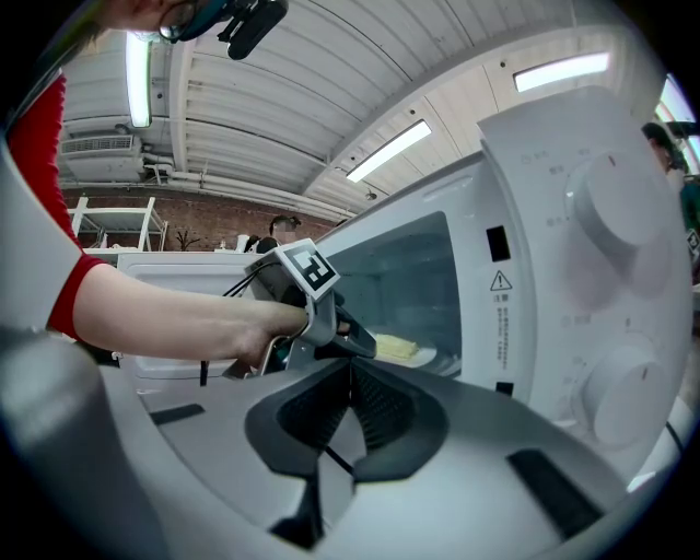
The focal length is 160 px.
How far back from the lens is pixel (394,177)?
2.14 meters or so.
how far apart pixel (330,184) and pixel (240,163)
Looks like 1.23 meters.
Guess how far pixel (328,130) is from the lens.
The camera is 1.34 meters from pixel (328,130).
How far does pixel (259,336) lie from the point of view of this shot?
Estimated at 0.12 meters.
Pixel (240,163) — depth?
Maybe 1.52 meters.
